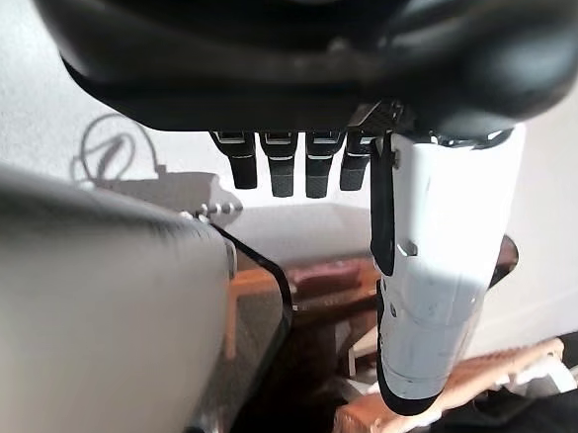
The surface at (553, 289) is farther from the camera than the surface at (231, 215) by 36 cm.
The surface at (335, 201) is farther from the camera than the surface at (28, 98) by 19 cm.
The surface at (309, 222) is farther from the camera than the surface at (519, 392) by 34 cm.
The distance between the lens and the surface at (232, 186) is 56 cm.
